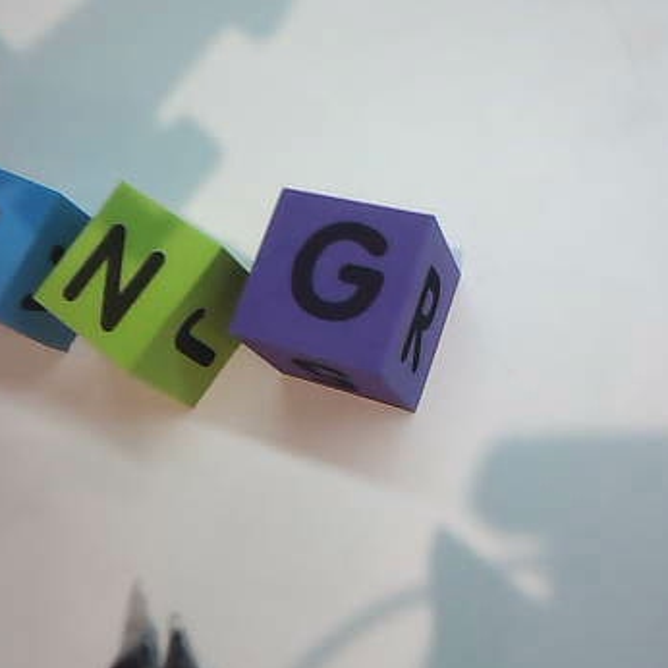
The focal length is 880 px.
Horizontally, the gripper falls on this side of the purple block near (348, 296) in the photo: left
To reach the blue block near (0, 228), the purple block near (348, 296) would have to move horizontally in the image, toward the left.
